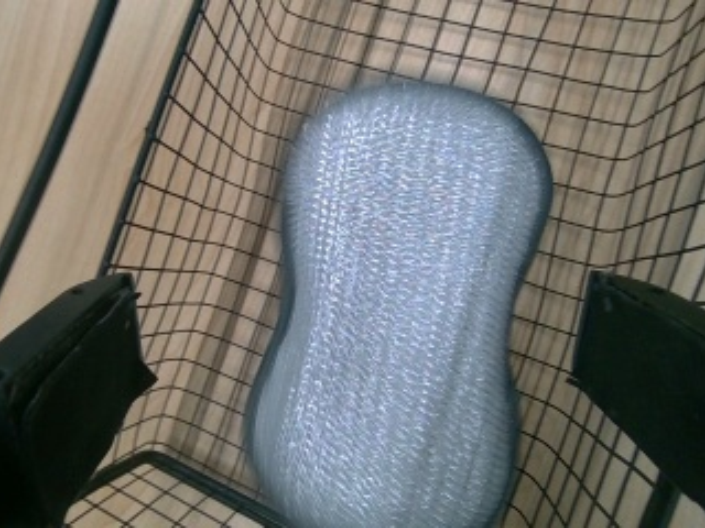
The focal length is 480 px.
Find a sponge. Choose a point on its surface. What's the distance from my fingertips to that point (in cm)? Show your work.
Where the fingertips would meet: pixel (345, 295), depth ~ 11.4 cm
Sponge: pixel (404, 320), depth ~ 17.0 cm
Forward = object depth - fingertip depth = 17.0 - 11.4 = 5.6 cm
Right of the fingertips ~ 2.6 cm
Down from the fingertips ~ 1.2 cm
Total distance = sqrt(forward**2 + right**2 + down**2) = sqrt(5.6**2 + 2.6**2 + 1.2**2) = 6.3 cm
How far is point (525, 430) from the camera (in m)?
0.180
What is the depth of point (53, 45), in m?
0.253
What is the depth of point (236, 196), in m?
0.219
